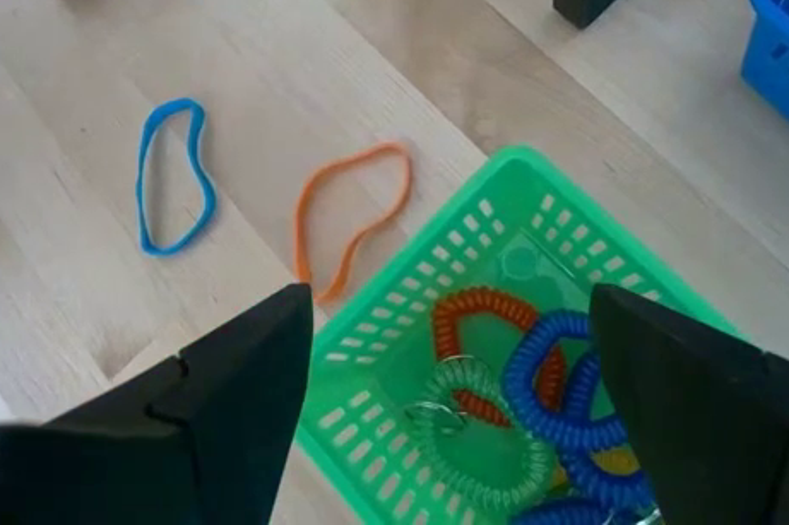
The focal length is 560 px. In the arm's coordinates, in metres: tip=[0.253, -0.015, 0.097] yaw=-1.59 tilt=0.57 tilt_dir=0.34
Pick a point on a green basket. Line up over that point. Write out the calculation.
Green basket: at (428, 276)
Going straight down, the gripper lands at: (496, 310)
Gap right in the image: about -0.020 m
Gap up in the image: about 0.012 m
Image right, in the arm's axes = (cos(yaw), sin(yaw)) = (cos(-1.59), sin(-1.59)) = (-0.019, -1.000)
Image up, in the arm's axes = (-sin(yaw), cos(yaw)) = (1.000, -0.019)
Move = gap right * image right + gap up * image up = -0.020 * (-0.019, -1.000) + 0.012 * (1.000, -0.019) = (0.012, 0.020) m
Target = tip + move = (0.253, -0.015) + (0.012, 0.020) = (0.265, 0.005) m
Distance to move = sqrt(0.012^2 + 0.020^2) = 0.023 m
Lined up before the move (within 0.02 m)? 0.023 >= 0.02, so no
